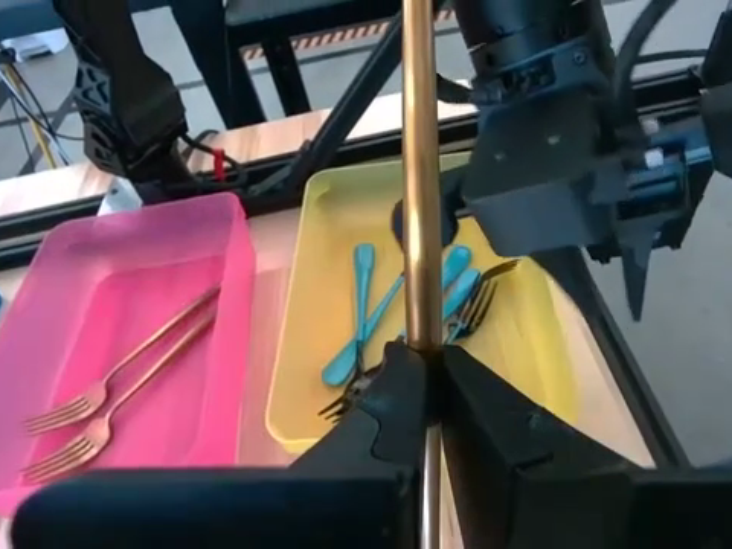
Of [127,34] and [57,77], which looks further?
[57,77]

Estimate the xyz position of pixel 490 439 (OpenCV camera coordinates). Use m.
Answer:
(0.017, 0.022, 0.064)

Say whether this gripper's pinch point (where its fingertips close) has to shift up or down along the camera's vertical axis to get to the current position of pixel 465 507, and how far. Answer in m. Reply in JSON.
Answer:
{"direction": "down", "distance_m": 0.017}

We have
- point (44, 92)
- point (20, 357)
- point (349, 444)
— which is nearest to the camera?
point (349, 444)

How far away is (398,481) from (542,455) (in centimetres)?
3.2

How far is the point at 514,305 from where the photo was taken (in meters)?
0.392

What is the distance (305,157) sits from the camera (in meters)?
0.487

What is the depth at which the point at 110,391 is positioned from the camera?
0.417 m

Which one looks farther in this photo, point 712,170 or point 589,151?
point 712,170

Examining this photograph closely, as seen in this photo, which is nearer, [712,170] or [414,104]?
[414,104]

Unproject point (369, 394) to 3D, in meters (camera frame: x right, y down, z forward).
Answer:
(0.001, 0.019, 0.080)

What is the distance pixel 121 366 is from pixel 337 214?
233mm

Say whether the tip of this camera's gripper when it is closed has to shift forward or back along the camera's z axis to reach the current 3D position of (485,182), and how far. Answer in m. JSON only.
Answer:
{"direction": "forward", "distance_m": 0.075}

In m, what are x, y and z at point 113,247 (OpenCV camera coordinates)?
(-0.248, -0.026, 0.496)

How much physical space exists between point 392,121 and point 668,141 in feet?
1.335

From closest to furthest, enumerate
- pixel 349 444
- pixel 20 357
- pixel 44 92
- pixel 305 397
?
pixel 349 444 → pixel 305 397 → pixel 20 357 → pixel 44 92

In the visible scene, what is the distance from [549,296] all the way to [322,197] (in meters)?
0.218

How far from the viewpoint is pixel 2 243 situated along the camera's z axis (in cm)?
56.3

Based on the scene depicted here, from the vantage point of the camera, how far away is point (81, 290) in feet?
1.605

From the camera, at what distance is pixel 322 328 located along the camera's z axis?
0.412m

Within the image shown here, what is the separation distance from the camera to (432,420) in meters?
0.087

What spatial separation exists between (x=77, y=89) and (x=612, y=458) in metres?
0.500

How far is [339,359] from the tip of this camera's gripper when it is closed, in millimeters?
288

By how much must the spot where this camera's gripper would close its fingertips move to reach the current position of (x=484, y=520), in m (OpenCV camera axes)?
(0.002, 0.015, -0.040)

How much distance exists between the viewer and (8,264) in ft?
1.800

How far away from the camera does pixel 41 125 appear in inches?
38.93

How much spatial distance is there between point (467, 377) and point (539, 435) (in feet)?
0.072
